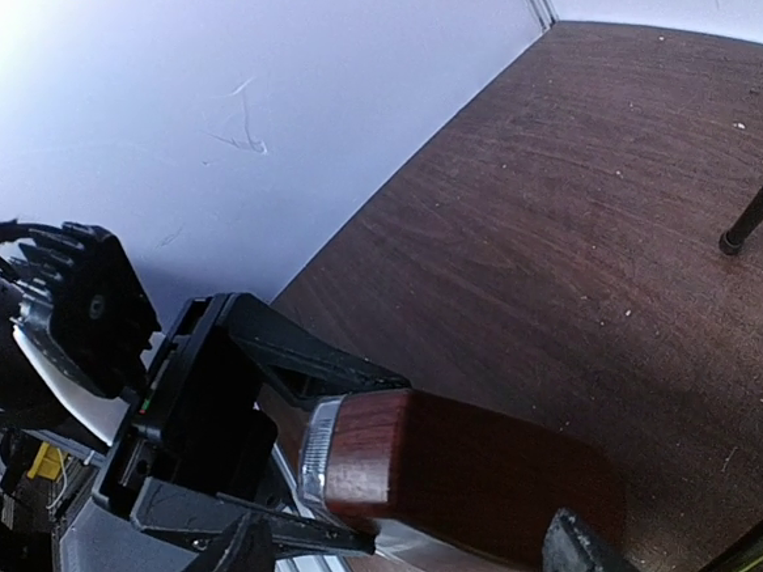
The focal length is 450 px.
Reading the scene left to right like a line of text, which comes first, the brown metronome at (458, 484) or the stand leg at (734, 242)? The brown metronome.
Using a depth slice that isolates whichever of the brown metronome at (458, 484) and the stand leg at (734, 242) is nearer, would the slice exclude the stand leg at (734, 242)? Yes.
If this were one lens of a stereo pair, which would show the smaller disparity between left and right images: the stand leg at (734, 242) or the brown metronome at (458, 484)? The stand leg.
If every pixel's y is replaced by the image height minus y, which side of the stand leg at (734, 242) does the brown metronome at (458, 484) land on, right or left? Left.
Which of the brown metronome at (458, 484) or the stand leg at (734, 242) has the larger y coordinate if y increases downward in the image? The brown metronome.
